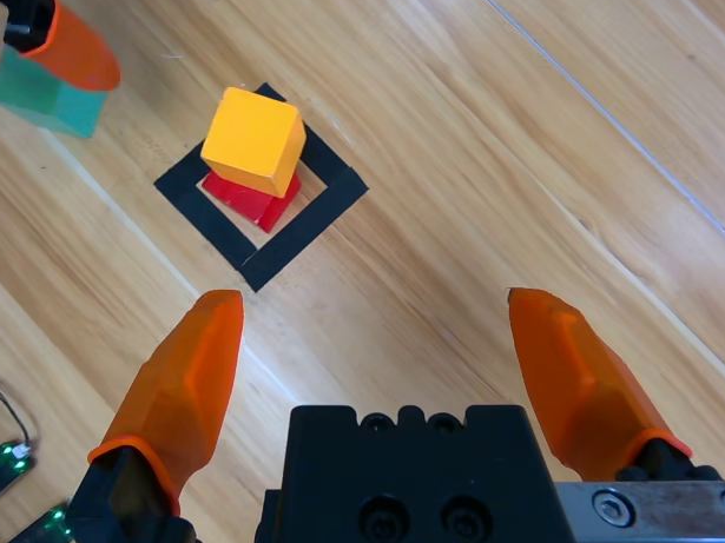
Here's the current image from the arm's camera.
The estimated depth of pixel x=694, y=145 from the camera is thirty-two centimetres.
The straight-line distance between the yellow cube at x=252, y=133 and the red cube at x=245, y=200 is five centimetres.
Pixel x=296, y=61 and pixel x=111, y=99 sit about thirteen centimetres from each other.
From pixel x=242, y=103 to pixel x=486, y=181 it is seventeen centimetres.
In the comparison between the red cube at x=245, y=200 and the yellow cube at x=252, y=133, the closer to the camera is the yellow cube.
The vector from pixel x=481, y=507 to pixel x=694, y=145 has a length of thirty-five centimetres.
The camera is separated from pixel x=296, y=61 by thirty-two centimetres.
Seen from the camera, pixel x=111, y=99 lies at a depth of thirty-one centimetres.
